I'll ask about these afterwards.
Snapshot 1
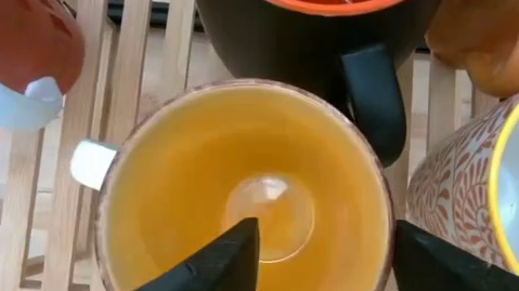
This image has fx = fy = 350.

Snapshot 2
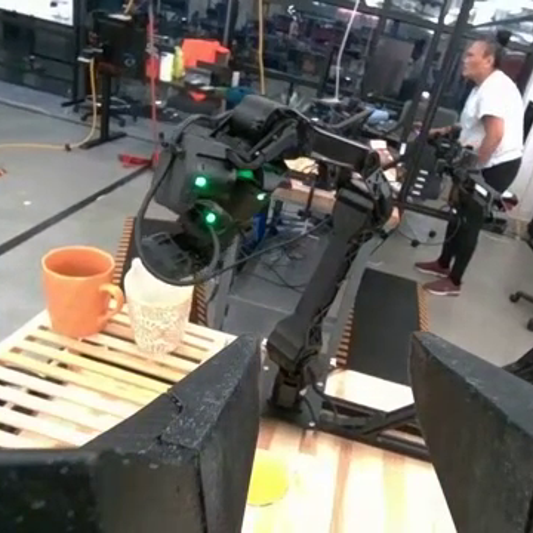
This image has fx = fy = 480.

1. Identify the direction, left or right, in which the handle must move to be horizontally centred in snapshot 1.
left
